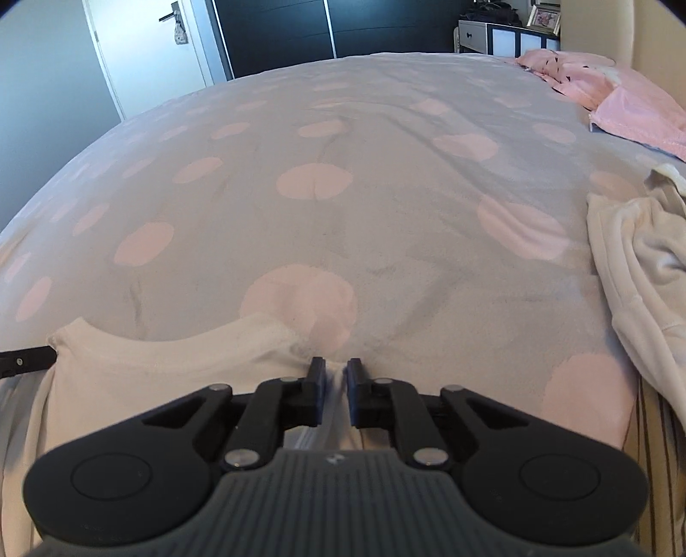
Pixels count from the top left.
(1) Depth to the spot at (101,323), please. (in centimeters) Reply in plain English.
Solution: The range from the camera to the spot at (101,323) is 20.2 centimetres.
(2) Does the spot at (392,20) sit beyond the 60 centimetres mark from the camera? True or false?
Solution: True.
(3) Distance from camera: which is greater, the spot at (148,450) or the spot at (343,312)? Reply in plain English.
Solution: Comparing how far the spot at (148,450) and the spot at (343,312) are from the camera, the farther is the spot at (343,312).
(4) Depth of the spot at (476,110) from the viewer, in centimeters? Reply in plain English.
Solution: The photo places the spot at (476,110) at a depth of 39.4 centimetres.
(5) Determine whether the spot at (552,56) or the spot at (407,60) is closer to the camera. Reply in plain English.
Solution: When the spot at (552,56) and the spot at (407,60) are compared by distance to the camera, the closer is the spot at (552,56).
